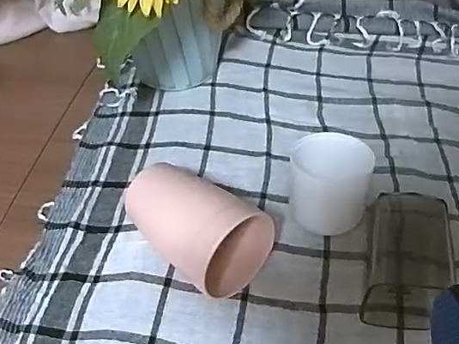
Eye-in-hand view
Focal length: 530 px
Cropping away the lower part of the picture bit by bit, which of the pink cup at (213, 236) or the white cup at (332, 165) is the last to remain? The white cup
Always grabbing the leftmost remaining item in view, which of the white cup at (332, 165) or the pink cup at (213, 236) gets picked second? The white cup
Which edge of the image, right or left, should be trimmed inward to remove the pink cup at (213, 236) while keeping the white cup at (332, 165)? Left
